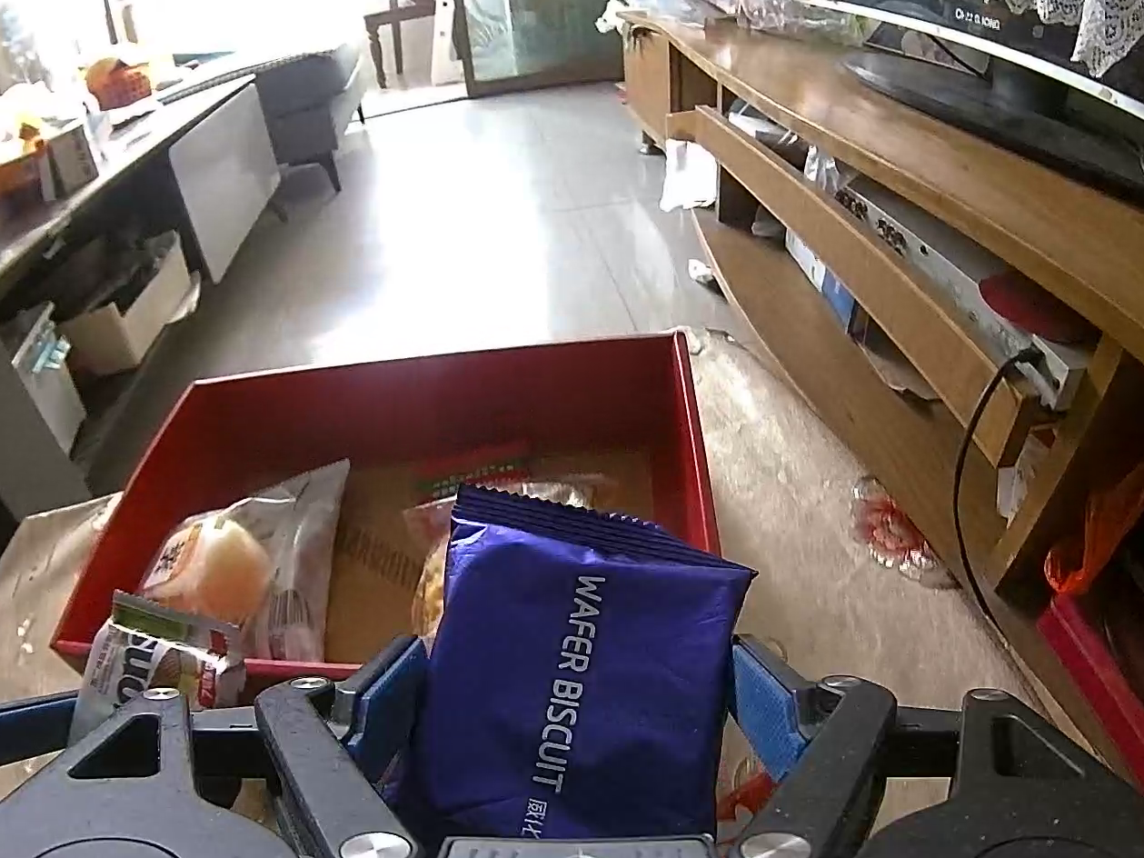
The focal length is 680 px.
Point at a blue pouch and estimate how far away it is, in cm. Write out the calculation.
Pixel: (573, 706)
Opposite edges: (431, 657), (725, 706)
Apparent size = sqrt((725 - 431)^2 + (706 - 657)^2) = 298 px
True size ≈ 5.8 cm
Distance from the camera = focal length * true size / apparent size = 680 * 5.8 / 298 = 13.2 cm
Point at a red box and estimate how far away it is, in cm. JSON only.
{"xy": [235, 435], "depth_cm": 35.2}
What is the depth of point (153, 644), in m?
0.174
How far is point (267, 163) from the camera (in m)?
1.264
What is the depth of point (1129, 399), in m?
0.300
